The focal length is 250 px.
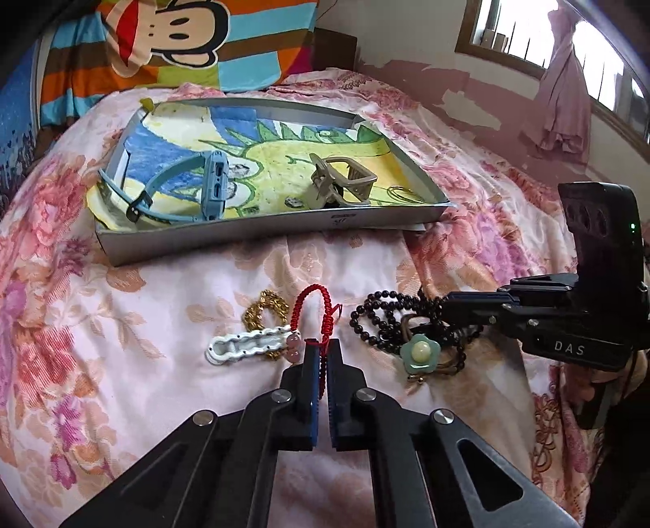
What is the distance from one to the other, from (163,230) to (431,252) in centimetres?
23.8

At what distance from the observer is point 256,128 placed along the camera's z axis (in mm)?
279

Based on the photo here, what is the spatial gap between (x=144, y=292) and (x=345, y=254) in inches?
6.04

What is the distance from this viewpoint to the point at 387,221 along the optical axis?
0.227 meters

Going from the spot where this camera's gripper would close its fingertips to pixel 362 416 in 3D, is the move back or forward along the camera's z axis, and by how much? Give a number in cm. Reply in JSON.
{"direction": "back", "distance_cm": 5.8}

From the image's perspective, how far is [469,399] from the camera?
0.401 feet

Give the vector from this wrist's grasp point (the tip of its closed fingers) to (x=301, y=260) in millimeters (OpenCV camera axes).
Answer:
(-14, -51, 47)

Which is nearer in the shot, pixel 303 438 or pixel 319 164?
pixel 303 438

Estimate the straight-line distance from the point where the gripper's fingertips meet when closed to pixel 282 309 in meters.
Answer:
0.038

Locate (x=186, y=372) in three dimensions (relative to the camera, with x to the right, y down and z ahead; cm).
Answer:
(-7.1, 4.7, 11.2)

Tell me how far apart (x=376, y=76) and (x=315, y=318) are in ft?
6.014

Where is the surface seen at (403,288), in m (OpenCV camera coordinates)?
(0.073, 0.004, 0.213)

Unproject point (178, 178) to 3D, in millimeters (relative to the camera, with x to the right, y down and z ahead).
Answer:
(-132, -98, 190)

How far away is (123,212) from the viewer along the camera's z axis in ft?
0.445

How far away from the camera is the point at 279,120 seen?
0.311 metres

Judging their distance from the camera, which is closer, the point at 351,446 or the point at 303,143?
the point at 351,446

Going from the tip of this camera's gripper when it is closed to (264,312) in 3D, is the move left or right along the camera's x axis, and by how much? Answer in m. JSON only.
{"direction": "left", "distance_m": 0.034}

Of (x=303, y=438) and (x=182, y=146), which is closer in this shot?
(x=303, y=438)

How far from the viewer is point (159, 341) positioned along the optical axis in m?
0.115

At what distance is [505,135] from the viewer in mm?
724

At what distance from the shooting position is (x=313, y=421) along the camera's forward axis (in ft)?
0.231

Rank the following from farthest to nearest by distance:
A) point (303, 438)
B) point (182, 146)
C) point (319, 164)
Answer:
point (182, 146) → point (319, 164) → point (303, 438)

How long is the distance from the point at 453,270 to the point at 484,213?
16.6cm

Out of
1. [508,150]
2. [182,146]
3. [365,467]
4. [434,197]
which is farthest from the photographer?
[508,150]

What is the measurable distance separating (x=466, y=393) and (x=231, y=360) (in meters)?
0.142

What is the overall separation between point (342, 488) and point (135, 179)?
26.1 cm

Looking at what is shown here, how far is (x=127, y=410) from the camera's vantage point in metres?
0.087
